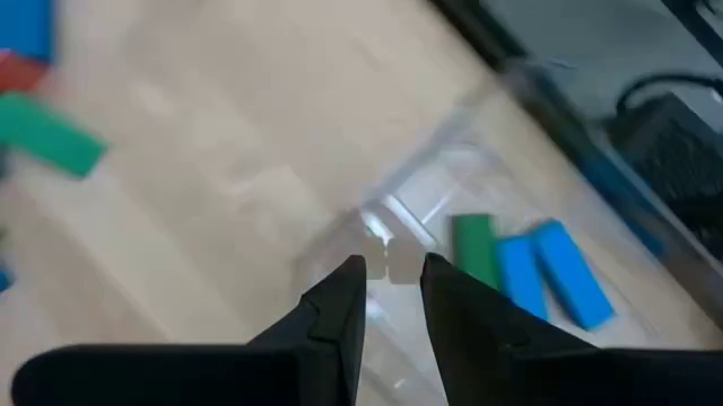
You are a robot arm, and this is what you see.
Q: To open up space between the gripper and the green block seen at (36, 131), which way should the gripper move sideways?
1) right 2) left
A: 1
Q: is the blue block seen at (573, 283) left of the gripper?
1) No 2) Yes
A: 1
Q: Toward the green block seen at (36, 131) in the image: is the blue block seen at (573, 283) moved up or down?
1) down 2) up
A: 2
